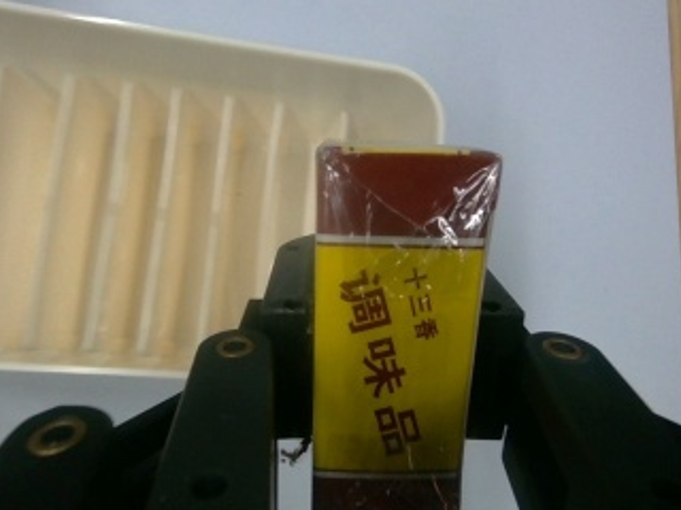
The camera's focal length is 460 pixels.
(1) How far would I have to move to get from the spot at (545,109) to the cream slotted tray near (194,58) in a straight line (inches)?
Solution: 9.5
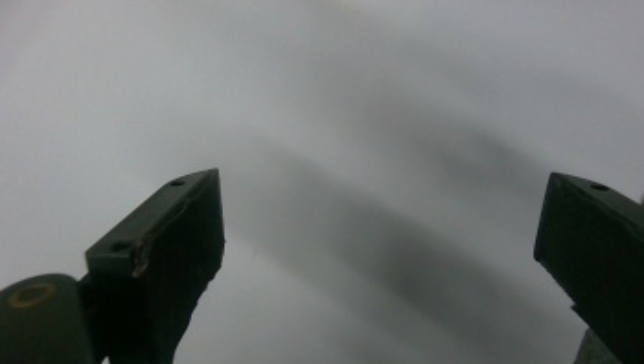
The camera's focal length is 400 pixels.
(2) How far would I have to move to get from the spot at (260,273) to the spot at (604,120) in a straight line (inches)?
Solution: 5.8
